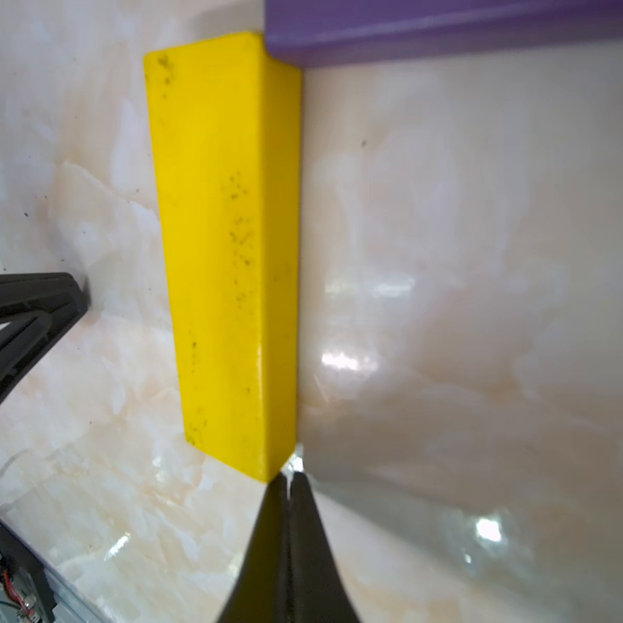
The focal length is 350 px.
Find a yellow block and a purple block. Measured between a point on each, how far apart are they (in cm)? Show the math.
Yellow block: at (224, 96), depth ~ 6.2 cm
Purple block: at (539, 20), depth ~ 4.0 cm
Difference in the image plane ~ 4.1 cm
Depth difference = 6.2 - 4.0 = 2.2 cm
Total distance = sqrt(difference in the image plane**2 + depth difference**2) = sqrt(4.1**2 + 2.2**2) = 4.7 cm
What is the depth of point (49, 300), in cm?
12.0
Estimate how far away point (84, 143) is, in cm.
11.1
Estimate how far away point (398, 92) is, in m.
0.062
